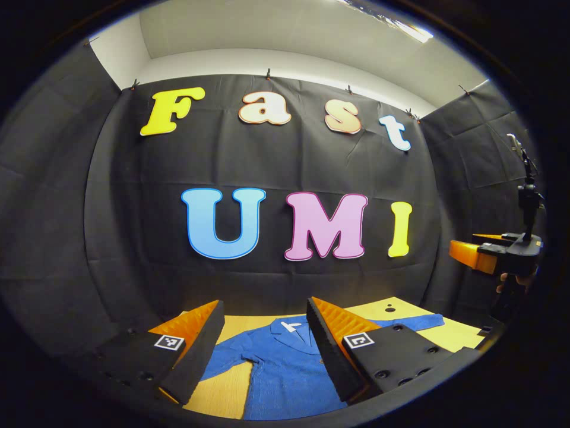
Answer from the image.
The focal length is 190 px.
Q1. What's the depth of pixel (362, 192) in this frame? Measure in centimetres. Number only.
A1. 82.2

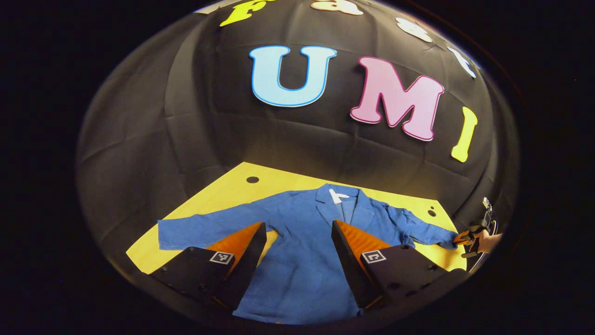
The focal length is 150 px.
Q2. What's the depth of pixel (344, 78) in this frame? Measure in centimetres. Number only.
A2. 40.3

